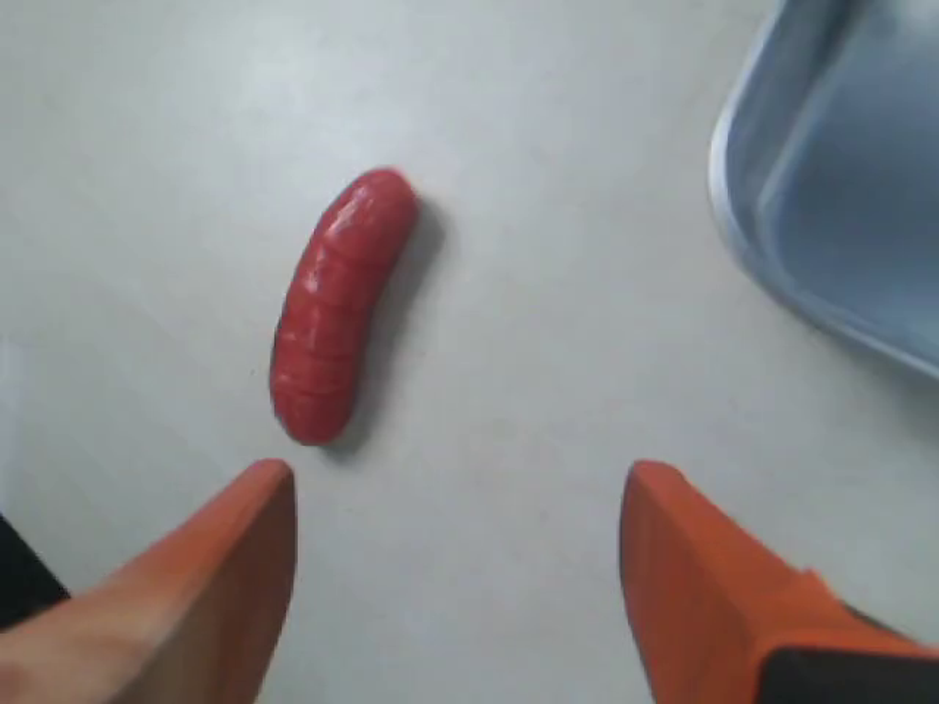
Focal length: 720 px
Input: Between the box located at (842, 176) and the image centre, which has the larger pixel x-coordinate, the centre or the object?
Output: the object
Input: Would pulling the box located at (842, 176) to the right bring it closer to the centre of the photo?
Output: no
